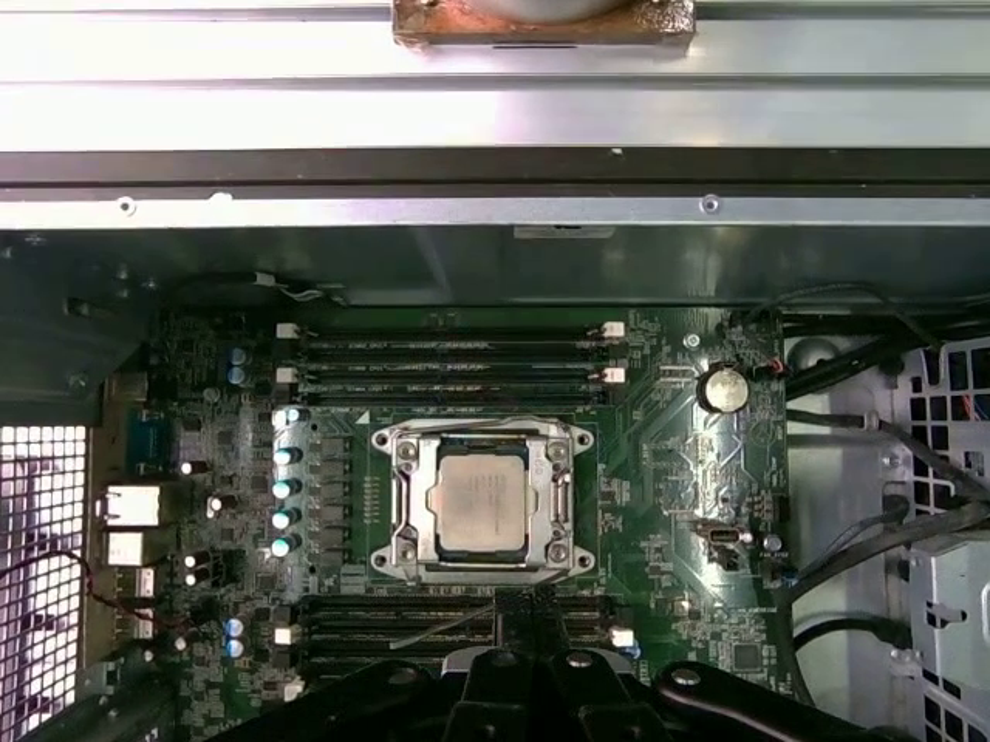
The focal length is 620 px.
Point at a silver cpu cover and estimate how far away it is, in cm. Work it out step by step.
Pixel: (483, 487)
Endpoints: (393, 500), (573, 500)
Size in pixels = 573 - 393 = 180 px
Real size ≈ 8.2 cm
Distance = focal length × real size / size in pixels = 620 × 8.2 / 180 = 28.2 cm
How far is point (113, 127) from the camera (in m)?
0.321
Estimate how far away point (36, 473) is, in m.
0.224
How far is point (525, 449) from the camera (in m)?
0.281
